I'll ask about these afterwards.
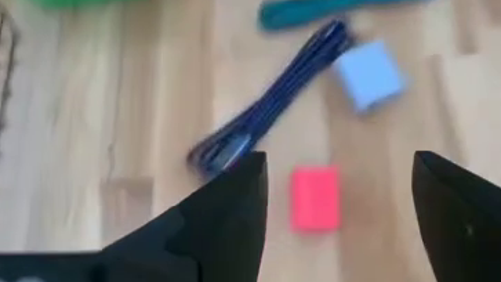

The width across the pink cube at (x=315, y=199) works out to 3.1 cm.
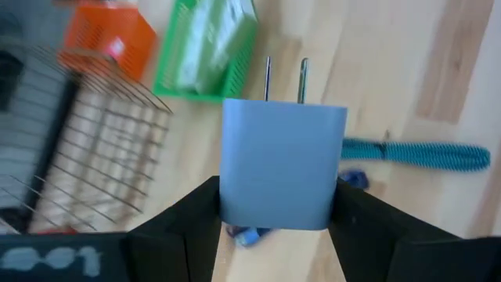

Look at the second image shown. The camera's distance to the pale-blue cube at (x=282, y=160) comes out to 8.8 cm.
